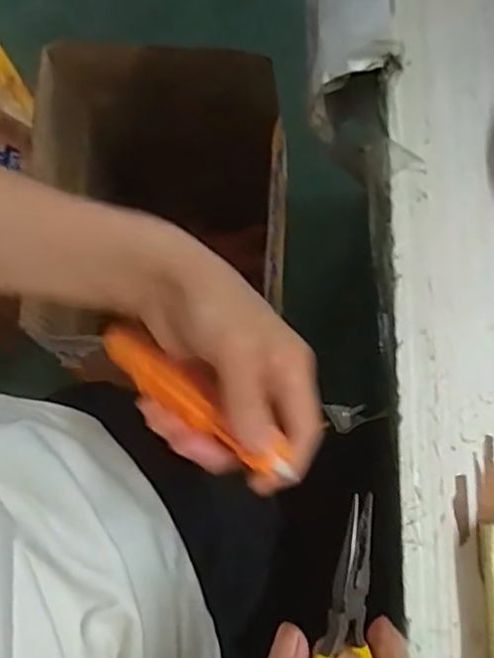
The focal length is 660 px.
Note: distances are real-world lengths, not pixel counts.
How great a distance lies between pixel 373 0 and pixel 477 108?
0.295 ft

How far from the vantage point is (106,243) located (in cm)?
33.2

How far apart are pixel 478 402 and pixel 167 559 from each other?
0.656ft

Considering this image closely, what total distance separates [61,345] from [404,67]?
0.44 metres

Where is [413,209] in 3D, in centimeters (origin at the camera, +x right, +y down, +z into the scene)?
(9.4, -6.4, 36.7)

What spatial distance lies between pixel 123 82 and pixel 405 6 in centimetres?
43.5

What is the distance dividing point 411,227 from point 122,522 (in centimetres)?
23.0

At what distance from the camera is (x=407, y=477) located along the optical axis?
318 mm

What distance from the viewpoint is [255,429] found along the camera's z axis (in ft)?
1.00

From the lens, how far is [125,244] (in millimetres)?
332

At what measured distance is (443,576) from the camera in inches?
11.81

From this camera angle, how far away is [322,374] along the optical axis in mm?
867

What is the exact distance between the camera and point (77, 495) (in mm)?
356

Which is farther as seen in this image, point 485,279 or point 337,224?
point 337,224

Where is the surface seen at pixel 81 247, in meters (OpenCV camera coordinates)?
(-0.073, -0.034, 0.332)

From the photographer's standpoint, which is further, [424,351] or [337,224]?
[337,224]

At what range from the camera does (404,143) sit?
0.38 m

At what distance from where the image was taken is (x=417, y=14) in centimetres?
39.5

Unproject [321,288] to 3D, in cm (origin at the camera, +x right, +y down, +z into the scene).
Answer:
(10.3, -4.9, 88.4)

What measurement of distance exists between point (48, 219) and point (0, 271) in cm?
3.4
